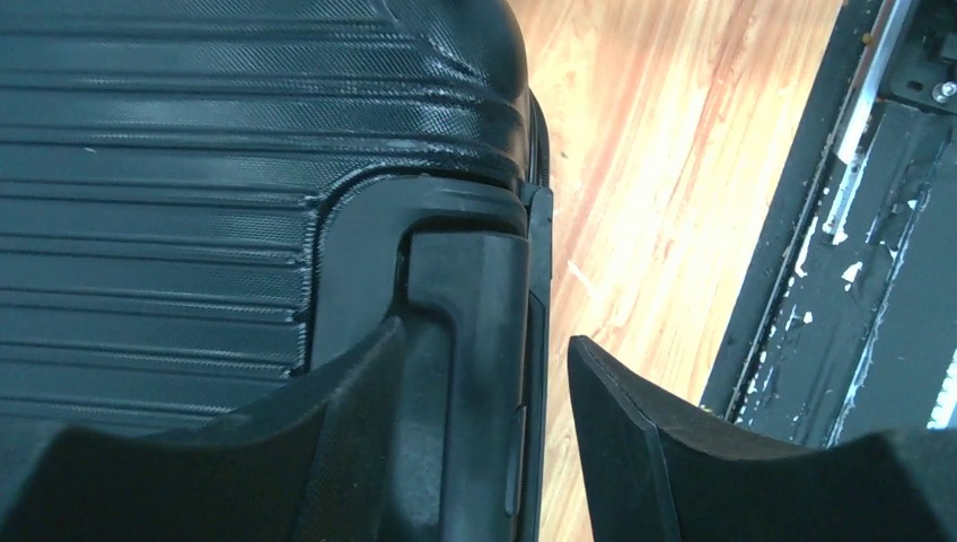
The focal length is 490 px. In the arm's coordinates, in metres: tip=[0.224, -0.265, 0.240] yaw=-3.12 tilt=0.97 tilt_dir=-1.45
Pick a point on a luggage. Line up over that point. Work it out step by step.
Luggage: pixel (277, 197)
Going straight down, the gripper lands at: (493, 334)
Offset right in the image: about -0.076 m
Offset up in the image: about 0.047 m
Image right, in the arm's axes = (cos(yaw), sin(yaw)) = (cos(-3.12), sin(-3.12)) = (-1.000, -0.022)
Image up, in the arm's axes = (-sin(yaw), cos(yaw)) = (0.022, -1.000)
Move = offset right * image right + offset up * image up = -0.076 * (-1.000, -0.022) + 0.047 * (0.022, -1.000) = (0.077, -0.045) m
New position = tip + move = (0.224, -0.265) + (0.077, -0.045) = (0.301, -0.310) m
Length of the move = sqrt(0.077^2 + (-0.045)^2) = 0.089 m
Already lined up (within 0.02 m)? 0.089 >= 0.02, so no
